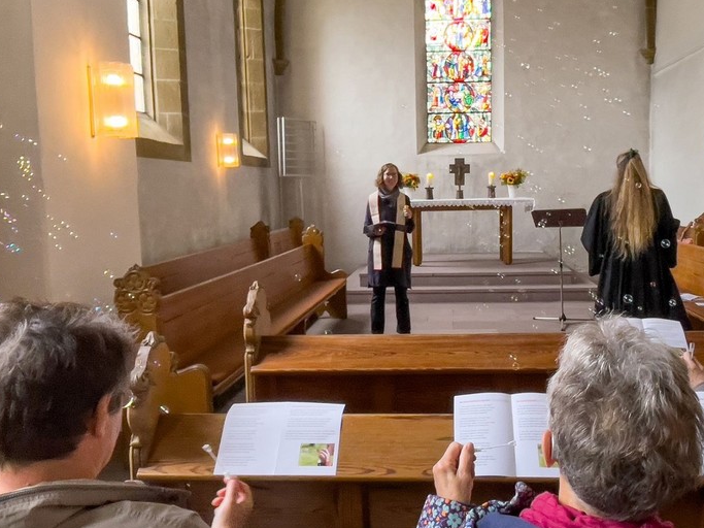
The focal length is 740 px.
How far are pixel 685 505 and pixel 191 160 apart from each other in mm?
6634

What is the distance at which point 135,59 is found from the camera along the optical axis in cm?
764

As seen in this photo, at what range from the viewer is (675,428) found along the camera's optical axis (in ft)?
3.85

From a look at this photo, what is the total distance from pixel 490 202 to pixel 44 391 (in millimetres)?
9200

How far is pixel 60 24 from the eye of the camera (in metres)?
4.46

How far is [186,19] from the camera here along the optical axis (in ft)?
26.4

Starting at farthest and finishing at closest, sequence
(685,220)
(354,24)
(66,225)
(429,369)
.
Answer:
(354,24) → (685,220) → (66,225) → (429,369)

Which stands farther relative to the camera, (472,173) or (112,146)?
(472,173)

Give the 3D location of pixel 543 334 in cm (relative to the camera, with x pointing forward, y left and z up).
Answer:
(408, -109, -40)

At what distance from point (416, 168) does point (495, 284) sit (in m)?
3.33

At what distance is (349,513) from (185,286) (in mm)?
4979

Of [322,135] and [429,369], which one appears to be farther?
[322,135]

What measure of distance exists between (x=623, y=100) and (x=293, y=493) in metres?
10.7

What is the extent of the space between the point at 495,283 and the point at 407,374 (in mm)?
5746

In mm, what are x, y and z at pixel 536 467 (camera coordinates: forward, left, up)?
(2040, -522, -576)

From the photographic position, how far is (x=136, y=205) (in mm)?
5354

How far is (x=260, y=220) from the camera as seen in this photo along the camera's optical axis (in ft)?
34.7

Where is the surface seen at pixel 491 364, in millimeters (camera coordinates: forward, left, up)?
(3684, -708, -510)

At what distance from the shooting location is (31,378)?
1.32 m

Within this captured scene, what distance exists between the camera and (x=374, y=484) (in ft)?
7.63

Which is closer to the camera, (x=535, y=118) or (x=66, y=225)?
(x=66, y=225)

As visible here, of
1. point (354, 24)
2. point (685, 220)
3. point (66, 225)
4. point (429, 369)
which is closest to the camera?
point (429, 369)

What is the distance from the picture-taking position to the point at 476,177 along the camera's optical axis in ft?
39.3
